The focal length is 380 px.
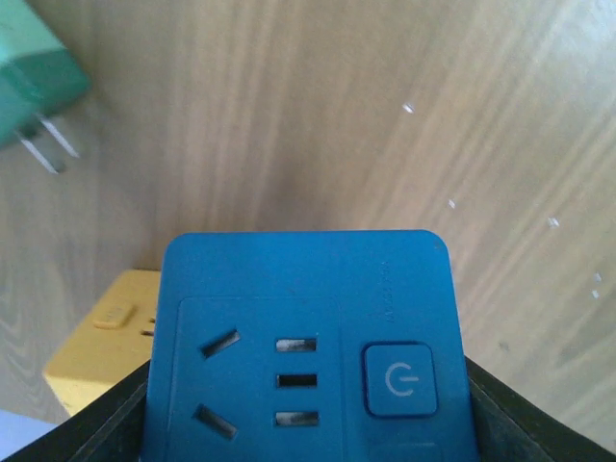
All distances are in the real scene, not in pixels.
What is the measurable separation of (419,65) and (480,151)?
3.5cm

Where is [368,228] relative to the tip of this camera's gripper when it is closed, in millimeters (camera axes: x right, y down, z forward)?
(23, -37, 52)

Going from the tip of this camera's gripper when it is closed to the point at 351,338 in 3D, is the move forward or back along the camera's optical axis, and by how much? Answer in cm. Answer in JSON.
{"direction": "back", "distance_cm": 2.0}

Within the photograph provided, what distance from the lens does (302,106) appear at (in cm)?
12.4

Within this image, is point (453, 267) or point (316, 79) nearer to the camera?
point (316, 79)

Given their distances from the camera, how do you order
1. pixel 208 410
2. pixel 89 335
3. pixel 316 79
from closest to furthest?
1. pixel 208 410
2. pixel 316 79
3. pixel 89 335

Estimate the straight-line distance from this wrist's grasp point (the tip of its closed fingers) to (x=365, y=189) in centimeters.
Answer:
6.9

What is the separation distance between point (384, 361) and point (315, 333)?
0.048 feet

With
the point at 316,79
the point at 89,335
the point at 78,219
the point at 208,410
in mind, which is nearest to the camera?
the point at 208,410

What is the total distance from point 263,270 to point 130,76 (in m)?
0.09

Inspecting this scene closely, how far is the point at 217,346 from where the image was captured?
0.247ft

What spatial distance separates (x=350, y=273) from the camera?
78mm

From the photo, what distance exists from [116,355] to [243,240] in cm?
8.8

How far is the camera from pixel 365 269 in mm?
79

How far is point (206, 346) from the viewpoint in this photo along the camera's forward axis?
0.07m

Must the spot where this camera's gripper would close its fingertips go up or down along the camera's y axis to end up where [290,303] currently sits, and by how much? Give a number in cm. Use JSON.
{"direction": "up", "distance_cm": 2.0}

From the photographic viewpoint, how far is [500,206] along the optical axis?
0.439 feet

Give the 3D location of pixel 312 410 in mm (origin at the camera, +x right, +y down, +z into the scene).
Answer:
(1, 34, 72)

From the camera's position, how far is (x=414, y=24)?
0.348 feet

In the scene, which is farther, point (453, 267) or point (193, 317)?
point (453, 267)

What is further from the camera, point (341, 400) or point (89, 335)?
point (89, 335)

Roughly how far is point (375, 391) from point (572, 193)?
10.5cm

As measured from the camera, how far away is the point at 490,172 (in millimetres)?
127

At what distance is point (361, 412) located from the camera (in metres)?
0.07

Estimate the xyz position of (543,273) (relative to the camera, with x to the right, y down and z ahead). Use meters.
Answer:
(0.093, 0.015, 0.148)

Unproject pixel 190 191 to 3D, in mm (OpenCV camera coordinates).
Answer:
(-46, -17, 149)
